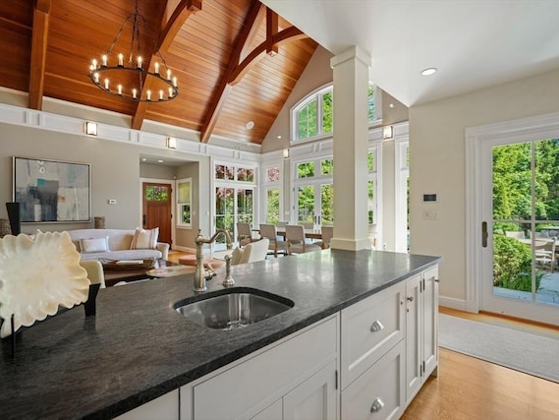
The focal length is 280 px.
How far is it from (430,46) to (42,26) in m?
5.25

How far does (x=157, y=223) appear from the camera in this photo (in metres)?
8.40

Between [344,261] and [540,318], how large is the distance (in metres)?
2.51

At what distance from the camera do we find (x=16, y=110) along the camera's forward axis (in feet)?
15.9

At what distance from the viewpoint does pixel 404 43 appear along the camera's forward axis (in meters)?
2.22

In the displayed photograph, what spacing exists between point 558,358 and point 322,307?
254cm

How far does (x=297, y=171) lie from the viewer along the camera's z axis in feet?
25.8

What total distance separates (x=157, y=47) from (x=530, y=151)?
573 cm

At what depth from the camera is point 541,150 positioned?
9.61ft

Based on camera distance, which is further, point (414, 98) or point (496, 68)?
point (414, 98)

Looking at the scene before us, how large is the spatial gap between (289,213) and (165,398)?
7.34 meters

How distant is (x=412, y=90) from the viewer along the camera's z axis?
3135 mm

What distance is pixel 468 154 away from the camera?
326cm

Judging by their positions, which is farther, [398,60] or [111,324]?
[398,60]

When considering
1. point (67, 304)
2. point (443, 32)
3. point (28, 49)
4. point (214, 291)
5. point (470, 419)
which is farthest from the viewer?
point (28, 49)

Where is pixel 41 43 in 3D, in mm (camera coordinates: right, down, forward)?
(-3711, -2587, 4260)

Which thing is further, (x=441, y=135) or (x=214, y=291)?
(x=441, y=135)

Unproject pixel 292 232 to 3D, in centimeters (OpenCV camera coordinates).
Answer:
(23, 43, 534)

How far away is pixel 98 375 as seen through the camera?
1.96 feet

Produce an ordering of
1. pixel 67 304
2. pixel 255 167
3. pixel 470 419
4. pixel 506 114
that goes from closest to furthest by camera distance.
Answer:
pixel 67 304 < pixel 470 419 < pixel 506 114 < pixel 255 167

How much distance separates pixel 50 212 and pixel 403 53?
6183 millimetres

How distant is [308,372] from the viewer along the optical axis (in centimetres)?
97

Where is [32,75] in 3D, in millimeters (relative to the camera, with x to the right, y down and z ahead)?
(-4147, -2260, 4584)
